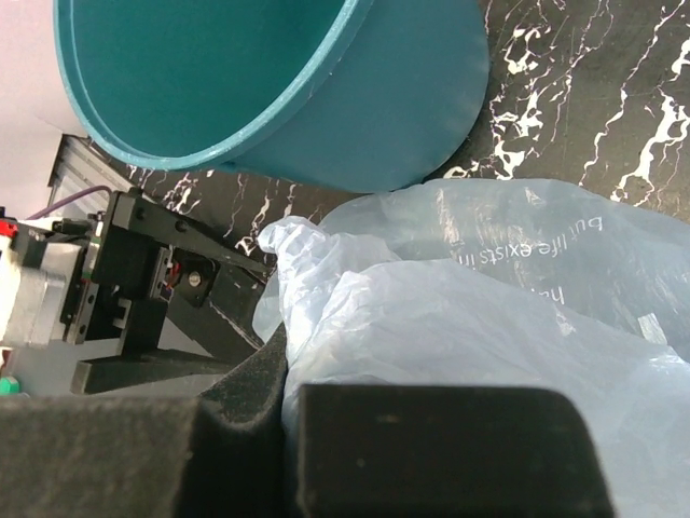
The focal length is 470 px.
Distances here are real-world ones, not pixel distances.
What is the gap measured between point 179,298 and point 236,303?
10.5 cm

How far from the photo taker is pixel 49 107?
28.52 inches

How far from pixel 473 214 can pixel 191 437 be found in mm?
381

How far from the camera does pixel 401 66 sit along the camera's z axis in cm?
25.5

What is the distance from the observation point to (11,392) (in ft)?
2.737

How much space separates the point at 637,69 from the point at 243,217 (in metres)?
0.422

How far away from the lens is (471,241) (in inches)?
15.23

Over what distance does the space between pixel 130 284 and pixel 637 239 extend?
0.359 metres

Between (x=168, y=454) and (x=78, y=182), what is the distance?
0.860m

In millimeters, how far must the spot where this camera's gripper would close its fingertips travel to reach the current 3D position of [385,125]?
180

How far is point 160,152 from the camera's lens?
10.75 inches

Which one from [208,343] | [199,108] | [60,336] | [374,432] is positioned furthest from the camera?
[208,343]

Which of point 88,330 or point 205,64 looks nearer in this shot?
point 88,330

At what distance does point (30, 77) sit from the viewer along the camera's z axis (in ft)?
2.240

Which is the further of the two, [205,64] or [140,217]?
[205,64]

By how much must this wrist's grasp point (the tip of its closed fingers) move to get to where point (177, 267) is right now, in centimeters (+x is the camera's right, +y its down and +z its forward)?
(-21.3, -0.8, 47.0)

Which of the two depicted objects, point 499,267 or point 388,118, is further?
point 499,267

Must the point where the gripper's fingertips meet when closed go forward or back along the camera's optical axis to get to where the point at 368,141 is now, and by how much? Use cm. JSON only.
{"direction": "forward", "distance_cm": 14.8}

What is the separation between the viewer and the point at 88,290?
288 millimetres

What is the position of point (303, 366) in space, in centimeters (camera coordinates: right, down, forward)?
(-0.9, 2.2, 9.5)

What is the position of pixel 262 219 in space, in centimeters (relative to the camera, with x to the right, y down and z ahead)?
(-9.9, -4.7, 55.9)

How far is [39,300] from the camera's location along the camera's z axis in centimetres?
24.2

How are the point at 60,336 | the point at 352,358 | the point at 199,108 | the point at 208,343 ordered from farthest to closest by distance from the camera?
the point at 208,343 → the point at 199,108 → the point at 60,336 → the point at 352,358

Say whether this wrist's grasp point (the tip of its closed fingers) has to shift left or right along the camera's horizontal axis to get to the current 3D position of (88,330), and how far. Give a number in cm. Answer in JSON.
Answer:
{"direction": "left", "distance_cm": 15.5}

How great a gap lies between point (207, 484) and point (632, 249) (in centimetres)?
36.8

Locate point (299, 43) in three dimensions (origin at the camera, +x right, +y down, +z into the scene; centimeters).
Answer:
(-4.4, -20.6, 44.7)

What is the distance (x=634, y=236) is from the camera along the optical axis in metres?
0.338
